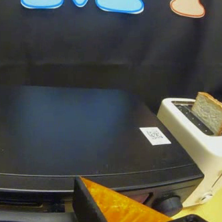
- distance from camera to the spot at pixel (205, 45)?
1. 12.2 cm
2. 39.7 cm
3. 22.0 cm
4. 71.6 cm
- 4.
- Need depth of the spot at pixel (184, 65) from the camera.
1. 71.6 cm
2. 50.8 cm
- 1.
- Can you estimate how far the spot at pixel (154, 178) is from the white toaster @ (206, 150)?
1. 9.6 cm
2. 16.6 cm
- 2.
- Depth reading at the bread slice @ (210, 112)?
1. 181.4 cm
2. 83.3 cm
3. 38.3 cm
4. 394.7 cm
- 3.
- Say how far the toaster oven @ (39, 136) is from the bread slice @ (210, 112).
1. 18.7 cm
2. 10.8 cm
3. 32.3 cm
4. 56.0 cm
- 3.
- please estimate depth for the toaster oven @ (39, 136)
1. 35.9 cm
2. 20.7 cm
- 2.
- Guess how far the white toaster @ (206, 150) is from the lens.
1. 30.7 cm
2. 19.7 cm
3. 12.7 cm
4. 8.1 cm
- 1.
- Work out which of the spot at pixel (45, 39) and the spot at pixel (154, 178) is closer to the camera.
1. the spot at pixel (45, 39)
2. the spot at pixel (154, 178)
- 2.
